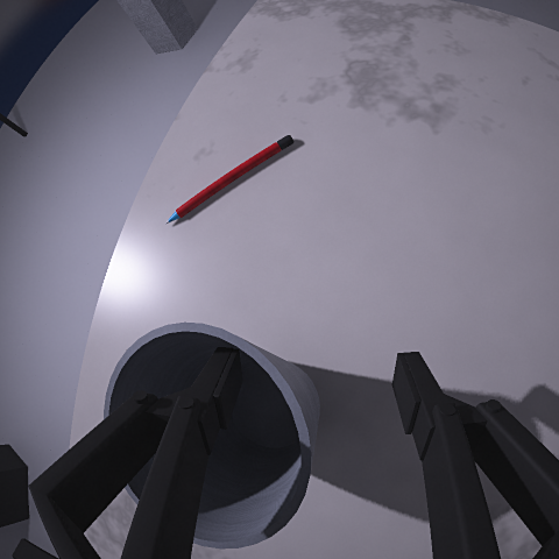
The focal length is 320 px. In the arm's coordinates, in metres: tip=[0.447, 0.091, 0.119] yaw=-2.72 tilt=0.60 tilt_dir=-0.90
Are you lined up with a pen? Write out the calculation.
Pen: pixel (231, 177)
Where the gripper would land if lowered vertically: (337, 363)
Gap right in the image ~ -0.075 m
Gap up in the image ~ 0.123 m
Image right, in the arm's axes = (cos(yaw), sin(yaw)) = (cos(-2.72), sin(-2.72)) = (-0.912, -0.409)
Image up, in the arm's axes = (-sin(yaw), cos(yaw)) = (0.409, -0.912)
Move = gap right * image right + gap up * image up = -0.075 * (-0.912, -0.409) + 0.123 * (0.409, -0.912) = (0.119, -0.082) m
Goal = tip + move = (0.447, 0.091) + (0.119, -0.082) = (0.566, 0.009) m
Length of the move = sqrt(0.119**2 + (-0.082)**2) = 0.145 m
Lined up (within 0.02 m)? 0.145 >= 0.02, so no
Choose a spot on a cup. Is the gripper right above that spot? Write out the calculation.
Cup: pixel (249, 438)
Where the gripper would land if lowered vertically: (337, 363)
Gap right in the image ~ -0.050 m
Gap up in the image ~ -0.049 m
Image right, in the arm's axes = (cos(yaw), sin(yaw)) = (cos(-2.72), sin(-2.72)) = (-0.912, -0.409)
Image up, in the arm's axes = (-sin(yaw), cos(yaw)) = (0.409, -0.912)
Move = gap right * image right + gap up * image up = -0.050 * (-0.912, -0.409) + (-0.049) * (0.409, -0.912) = (0.026, 0.065) m
Goal = tip + move = (0.447, 0.091) + (0.026, 0.065) = (0.473, 0.156) m
Length of the move = sqrt(0.026**2 + 0.065**2) = 0.070 m
Lined up (within 0.02 m)? 0.070 >= 0.02, so no
